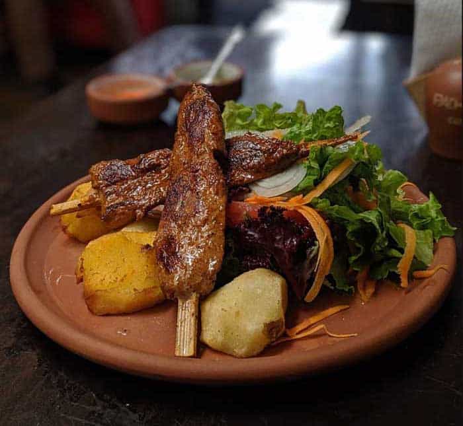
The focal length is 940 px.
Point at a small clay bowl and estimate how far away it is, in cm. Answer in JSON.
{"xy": [127, 98], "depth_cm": 81.3}
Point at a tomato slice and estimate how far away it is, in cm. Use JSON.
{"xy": [253, 212], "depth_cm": 51.6}
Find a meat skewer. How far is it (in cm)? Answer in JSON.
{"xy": [153, 176], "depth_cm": 55.1}
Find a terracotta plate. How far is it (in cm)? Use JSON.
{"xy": [156, 323], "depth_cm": 50.0}
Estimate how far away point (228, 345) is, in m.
0.472
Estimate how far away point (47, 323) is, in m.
0.480
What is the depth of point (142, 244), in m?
0.520
